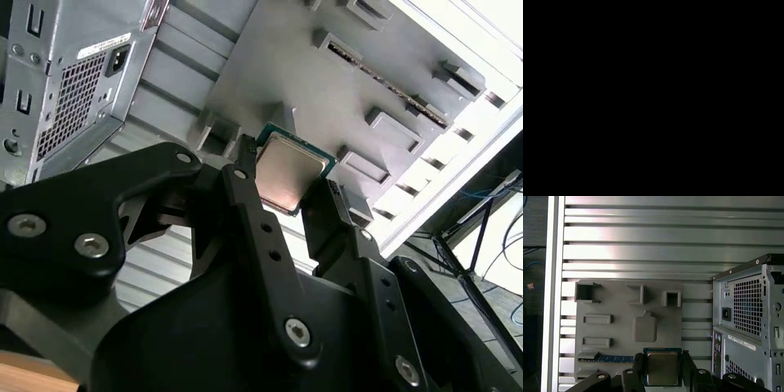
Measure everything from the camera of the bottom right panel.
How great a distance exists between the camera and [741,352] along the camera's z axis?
219 millimetres

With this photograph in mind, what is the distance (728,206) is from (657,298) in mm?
252

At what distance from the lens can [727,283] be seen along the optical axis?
299 mm

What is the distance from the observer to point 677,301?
0.990 feet

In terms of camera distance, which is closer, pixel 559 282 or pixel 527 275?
pixel 559 282

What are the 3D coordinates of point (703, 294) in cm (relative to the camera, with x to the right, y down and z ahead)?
(10.4, -0.4, 34.0)

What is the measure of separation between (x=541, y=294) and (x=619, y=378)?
1369 millimetres

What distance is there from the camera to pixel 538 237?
4.045ft

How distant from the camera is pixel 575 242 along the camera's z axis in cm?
34.6

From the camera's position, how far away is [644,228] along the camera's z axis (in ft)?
1.131

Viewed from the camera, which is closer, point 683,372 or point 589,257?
point 683,372

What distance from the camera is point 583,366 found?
32.8 cm

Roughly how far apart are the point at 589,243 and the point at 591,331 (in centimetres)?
18.4

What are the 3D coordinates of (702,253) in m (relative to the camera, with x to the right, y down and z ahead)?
(0.104, -0.091, 0.343)

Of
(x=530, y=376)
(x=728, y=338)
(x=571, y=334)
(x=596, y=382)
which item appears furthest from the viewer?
(x=530, y=376)

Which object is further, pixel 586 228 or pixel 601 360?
pixel 586 228

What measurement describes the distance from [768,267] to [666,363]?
15.0 cm

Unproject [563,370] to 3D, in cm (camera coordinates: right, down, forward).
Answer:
(-19.0, 15.6, 33.5)

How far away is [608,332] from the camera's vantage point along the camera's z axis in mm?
330

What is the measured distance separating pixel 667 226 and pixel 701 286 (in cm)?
14.7

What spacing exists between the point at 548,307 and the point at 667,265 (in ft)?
0.884

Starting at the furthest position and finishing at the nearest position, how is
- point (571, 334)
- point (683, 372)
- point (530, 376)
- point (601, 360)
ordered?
point (530, 376), point (571, 334), point (601, 360), point (683, 372)

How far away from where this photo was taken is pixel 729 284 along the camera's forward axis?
0.959ft
